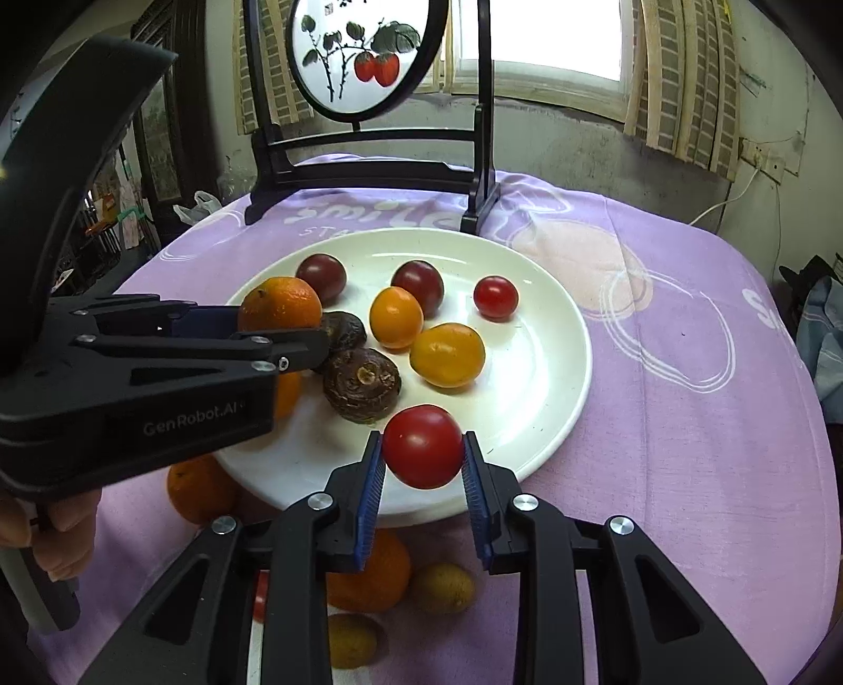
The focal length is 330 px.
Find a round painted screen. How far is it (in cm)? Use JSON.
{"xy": [369, 137], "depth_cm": 34.1}
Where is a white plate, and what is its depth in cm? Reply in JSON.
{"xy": [538, 369], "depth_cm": 19.4}
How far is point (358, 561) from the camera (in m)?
0.062
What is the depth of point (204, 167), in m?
1.052
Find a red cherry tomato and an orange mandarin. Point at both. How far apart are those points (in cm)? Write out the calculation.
Red cherry tomato: pixel (423, 447), depth ≈ 10.1 cm
Orange mandarin: pixel (280, 303), depth ≈ 13.6 cm
Gap across the image ≈ 8.4 cm
Depth gap = 13.6 - 10.1 = 3.5 cm
Straight-line distance = sqrt(gap across the image^2 + depth gap^2) = sqrt(8.4^2 + 3.5^2) = 9.1 cm
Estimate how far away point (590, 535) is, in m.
0.066
